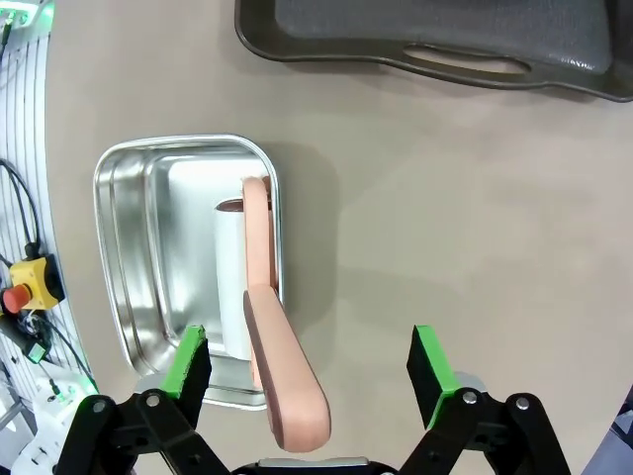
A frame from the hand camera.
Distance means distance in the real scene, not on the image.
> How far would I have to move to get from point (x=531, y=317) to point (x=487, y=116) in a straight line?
15.8 centimetres.
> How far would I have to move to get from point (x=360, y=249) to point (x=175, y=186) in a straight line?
14.4 centimetres.
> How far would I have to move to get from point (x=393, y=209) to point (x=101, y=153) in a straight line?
23.7 centimetres.
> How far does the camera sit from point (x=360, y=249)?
24.9 centimetres.
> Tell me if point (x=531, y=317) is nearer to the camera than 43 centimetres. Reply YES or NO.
YES.
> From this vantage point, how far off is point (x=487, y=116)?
21.0 centimetres.
